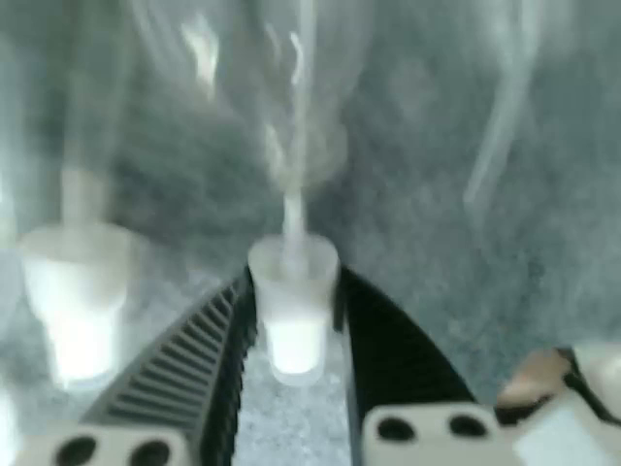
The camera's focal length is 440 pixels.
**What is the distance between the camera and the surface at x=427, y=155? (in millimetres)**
The surface at x=427, y=155 lies at roughly 119 mm from the camera.

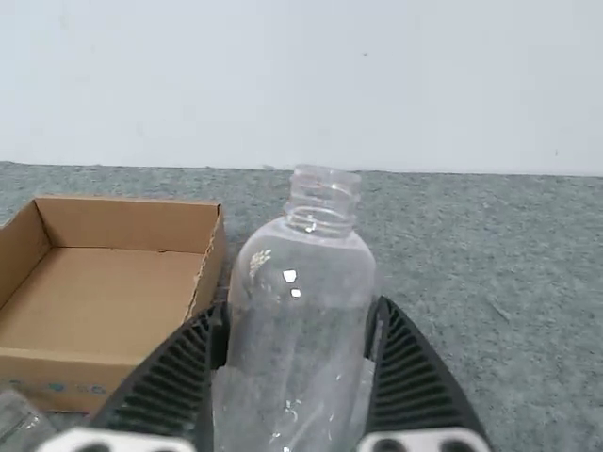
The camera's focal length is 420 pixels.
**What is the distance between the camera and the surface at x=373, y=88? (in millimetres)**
The surface at x=373, y=88 lies at roughly 450 mm from the camera.

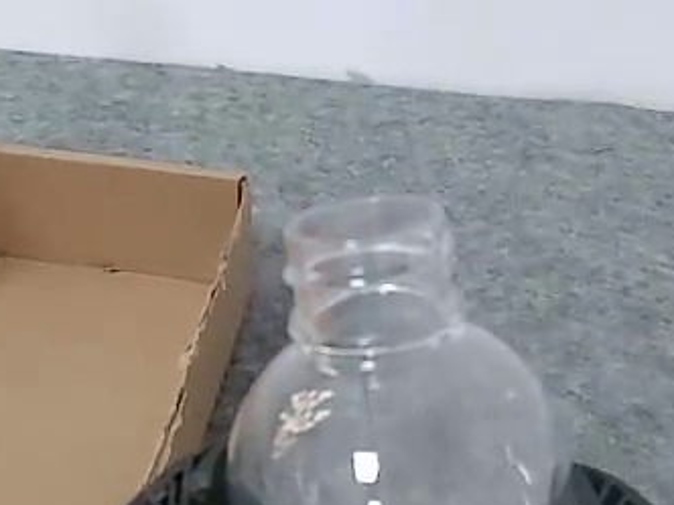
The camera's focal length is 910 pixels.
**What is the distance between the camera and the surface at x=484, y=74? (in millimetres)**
The surface at x=484, y=74 lies at roughly 469 mm from the camera.

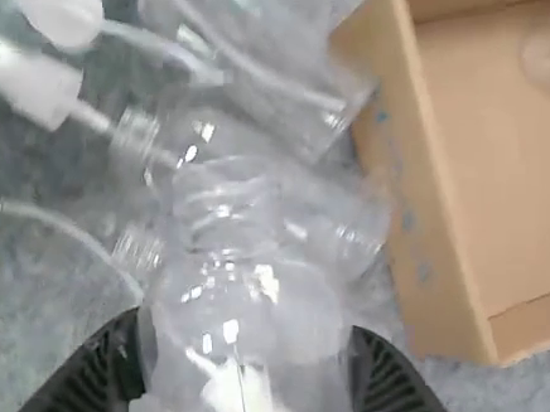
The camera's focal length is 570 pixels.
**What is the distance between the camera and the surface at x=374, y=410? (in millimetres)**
The surface at x=374, y=410 lies at roughly 102 mm from the camera.

